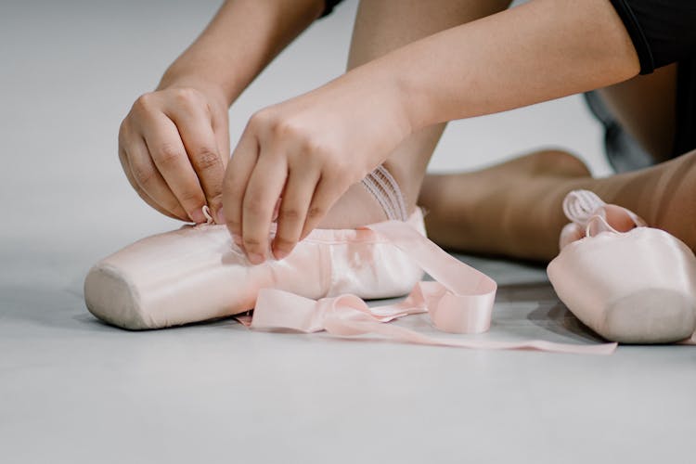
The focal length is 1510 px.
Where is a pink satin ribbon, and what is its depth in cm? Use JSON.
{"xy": [435, 299], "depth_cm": 97.7}
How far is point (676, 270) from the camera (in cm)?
90.6
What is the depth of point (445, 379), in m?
0.841
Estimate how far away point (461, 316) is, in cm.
94.0
